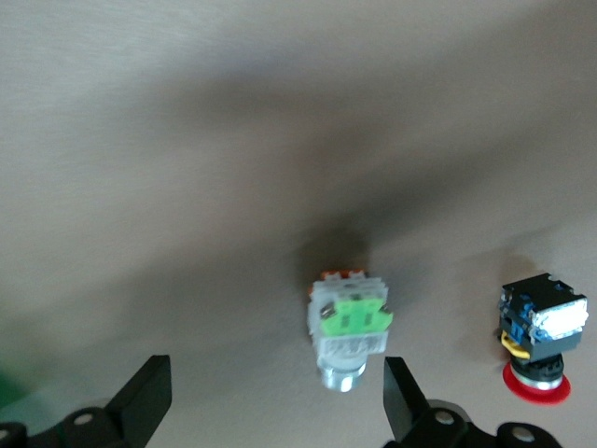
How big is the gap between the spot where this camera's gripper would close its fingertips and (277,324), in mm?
38

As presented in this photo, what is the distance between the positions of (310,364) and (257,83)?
16.2cm

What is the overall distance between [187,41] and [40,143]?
7.0 centimetres

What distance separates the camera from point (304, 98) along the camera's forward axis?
0.150 m

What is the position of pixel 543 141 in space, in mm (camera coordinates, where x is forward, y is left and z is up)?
(180, -122, 44)

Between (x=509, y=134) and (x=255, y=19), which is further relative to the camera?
(x=509, y=134)

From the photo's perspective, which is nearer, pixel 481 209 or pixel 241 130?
pixel 241 130

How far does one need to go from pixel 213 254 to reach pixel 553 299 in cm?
18.7

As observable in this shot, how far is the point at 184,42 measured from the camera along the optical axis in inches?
5.21

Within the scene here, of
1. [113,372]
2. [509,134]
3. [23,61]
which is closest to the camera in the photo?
[23,61]

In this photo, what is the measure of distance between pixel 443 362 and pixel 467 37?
0.195 m

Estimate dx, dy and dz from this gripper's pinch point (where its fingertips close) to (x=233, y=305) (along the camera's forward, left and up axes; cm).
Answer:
(2.6, 2.5, 2.1)

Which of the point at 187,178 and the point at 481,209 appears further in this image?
the point at 481,209

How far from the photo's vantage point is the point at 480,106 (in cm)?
16.6

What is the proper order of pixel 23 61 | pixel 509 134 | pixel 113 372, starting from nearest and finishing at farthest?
pixel 23 61 < pixel 509 134 < pixel 113 372

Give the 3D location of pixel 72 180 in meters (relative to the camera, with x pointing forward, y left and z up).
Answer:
(0.148, 0.094, 0.020)

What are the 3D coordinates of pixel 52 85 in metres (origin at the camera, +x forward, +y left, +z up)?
(0.132, 0.091, 0.052)

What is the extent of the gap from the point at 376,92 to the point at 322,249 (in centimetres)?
7.8

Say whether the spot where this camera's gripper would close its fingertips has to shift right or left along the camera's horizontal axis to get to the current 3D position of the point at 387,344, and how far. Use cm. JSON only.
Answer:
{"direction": "right", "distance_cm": 6.4}

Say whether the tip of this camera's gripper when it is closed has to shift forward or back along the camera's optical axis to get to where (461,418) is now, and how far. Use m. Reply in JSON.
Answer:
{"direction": "back", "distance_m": 0.061}

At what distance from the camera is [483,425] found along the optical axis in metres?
0.283

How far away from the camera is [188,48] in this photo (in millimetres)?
133

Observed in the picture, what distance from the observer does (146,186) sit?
0.154 m

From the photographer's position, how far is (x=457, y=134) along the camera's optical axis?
0.170 metres

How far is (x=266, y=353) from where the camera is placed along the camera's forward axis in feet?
0.686

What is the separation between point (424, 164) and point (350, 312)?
3.10 inches

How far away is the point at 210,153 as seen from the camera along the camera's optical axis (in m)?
0.153
